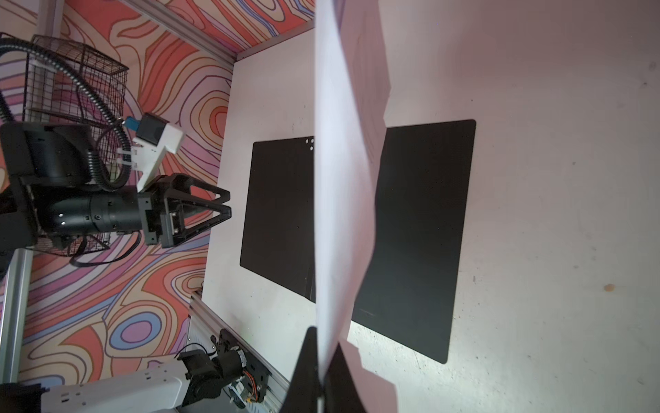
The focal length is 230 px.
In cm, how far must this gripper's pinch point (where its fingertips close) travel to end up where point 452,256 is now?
28.5

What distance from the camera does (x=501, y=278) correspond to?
280 millimetres

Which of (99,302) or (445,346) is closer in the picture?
(445,346)

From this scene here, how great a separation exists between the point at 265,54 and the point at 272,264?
0.518 meters

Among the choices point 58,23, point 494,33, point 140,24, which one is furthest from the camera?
point 140,24

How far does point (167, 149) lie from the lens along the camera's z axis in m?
0.301

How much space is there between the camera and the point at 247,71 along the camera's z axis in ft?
2.219

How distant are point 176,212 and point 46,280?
0.511m

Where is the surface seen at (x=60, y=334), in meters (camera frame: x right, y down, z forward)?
(-0.617, 0.285, 0.548)

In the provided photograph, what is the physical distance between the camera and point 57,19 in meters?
0.457

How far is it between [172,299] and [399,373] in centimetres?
69.5

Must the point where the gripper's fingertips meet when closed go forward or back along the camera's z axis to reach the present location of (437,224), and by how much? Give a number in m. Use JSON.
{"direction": "forward", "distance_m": 0.234}

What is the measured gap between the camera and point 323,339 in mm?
80

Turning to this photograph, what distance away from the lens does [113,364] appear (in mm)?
634

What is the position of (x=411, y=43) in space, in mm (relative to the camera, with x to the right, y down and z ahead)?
(148, -244, 373)

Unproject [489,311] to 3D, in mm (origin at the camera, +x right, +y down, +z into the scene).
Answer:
(209, 123, 285)

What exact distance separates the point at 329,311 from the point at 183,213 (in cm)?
29.5

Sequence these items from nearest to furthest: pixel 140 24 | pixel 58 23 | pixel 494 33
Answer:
pixel 494 33
pixel 58 23
pixel 140 24

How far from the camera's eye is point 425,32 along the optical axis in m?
0.361

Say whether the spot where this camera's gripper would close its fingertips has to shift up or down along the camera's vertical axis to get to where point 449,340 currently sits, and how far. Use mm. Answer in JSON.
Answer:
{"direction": "down", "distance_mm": 118}

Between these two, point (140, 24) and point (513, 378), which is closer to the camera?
point (513, 378)

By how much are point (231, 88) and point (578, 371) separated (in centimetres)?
88.3

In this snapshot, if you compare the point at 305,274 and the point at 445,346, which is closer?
the point at 445,346

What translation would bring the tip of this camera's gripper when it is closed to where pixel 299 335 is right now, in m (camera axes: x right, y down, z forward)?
(-0.040, 0.197, 0.378)

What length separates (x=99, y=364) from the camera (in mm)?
612

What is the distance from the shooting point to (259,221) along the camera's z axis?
581 mm

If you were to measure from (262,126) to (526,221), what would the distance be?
555 mm
